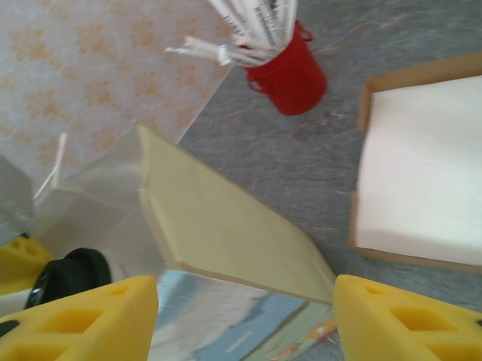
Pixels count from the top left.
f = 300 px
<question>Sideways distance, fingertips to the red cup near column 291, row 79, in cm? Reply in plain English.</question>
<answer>The side-to-side move that centers the gripper on the red cup near column 291, row 79 is 6.6 centimeters to the right.</answer>
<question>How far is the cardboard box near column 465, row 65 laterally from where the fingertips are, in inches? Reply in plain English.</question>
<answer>The lateral shift required before the jaws line up with the cardboard box near column 465, row 65 is 9.2 inches to the right.</answer>
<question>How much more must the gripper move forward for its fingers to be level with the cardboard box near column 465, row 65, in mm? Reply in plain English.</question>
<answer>Only counting the approach direction, the cardboard box near column 465, row 65 is forward of the fingertip plane by 260 millimeters.</answer>
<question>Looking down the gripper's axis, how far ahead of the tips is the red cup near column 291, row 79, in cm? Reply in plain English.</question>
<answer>Along the gripper's pointing direction, the red cup near column 291, row 79 lies ahead of the fingertips by 35.9 centimeters.</answer>
